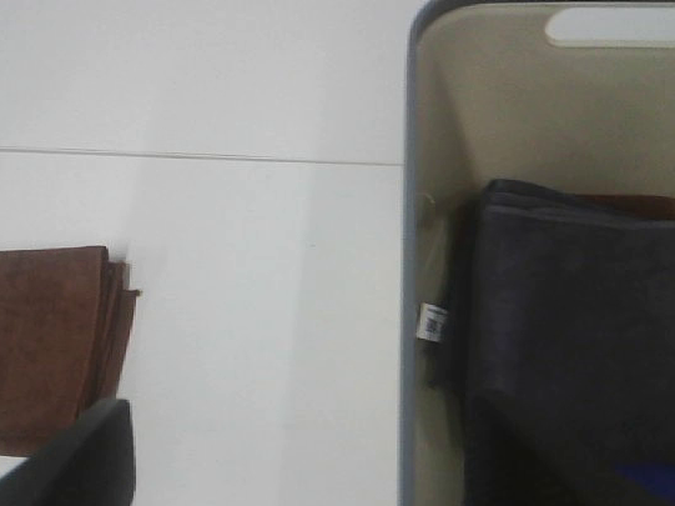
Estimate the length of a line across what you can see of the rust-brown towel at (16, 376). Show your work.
Physical span ≈ 16.6 cm
Edges: (16, 251), (16, 454)
Apparent span = 454 − 251 = 203 px
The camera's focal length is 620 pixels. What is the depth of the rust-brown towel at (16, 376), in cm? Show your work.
Depth = focal length × physical span ÷ apparent span = 620 × 16.6 ÷ 203 = 50.7 cm
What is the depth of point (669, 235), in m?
0.455
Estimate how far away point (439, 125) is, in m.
0.440
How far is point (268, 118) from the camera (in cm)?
60.6
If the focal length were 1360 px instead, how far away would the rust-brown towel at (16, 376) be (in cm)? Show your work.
Depth = focal length × physical span ÷ apparent span = 1360 × 16.6 ÷ 203 = 111.2 cm
